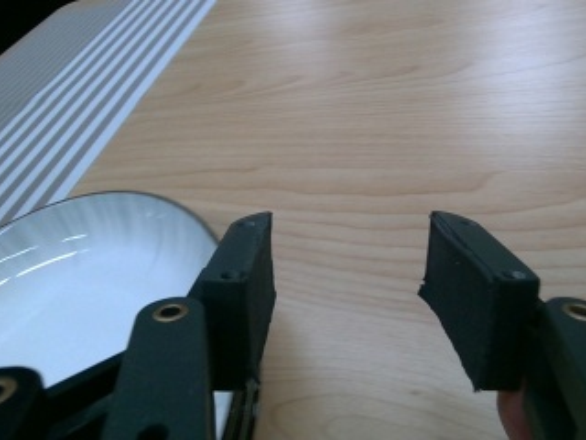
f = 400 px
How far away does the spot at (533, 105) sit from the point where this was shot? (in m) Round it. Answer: approx. 0.21 m
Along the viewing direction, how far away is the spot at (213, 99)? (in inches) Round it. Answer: approx. 12 in
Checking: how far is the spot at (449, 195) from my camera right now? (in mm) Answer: approx. 190 mm
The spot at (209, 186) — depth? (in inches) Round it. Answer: approx. 10 in
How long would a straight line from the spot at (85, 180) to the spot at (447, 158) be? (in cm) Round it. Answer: approx. 25 cm
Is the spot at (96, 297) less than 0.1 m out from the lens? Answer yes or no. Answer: no
